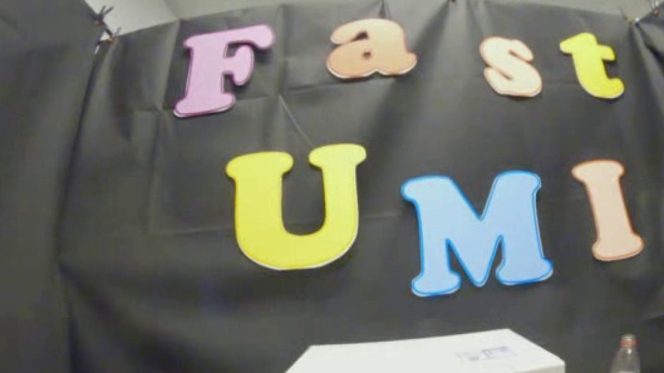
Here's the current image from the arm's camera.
the point at [347, 371] distance from viewpoint (centimeters): 58.6
estimated depth of the point at [624, 111] (centimeters): 101.9
the point at [428, 279] distance from lens (centimeters): 91.2
the point at [255, 57] camera distance (centimeters): 116.0
the point at [332, 201] depth (from camera) (centimeters): 98.0
depth of the point at [416, 329] (centimeters): 88.1
the point at [486, 165] depth from viewpoint (centimeters): 99.1
3D dist the point at [486, 165] to the point at [428, 279] (centimeters): 37.1
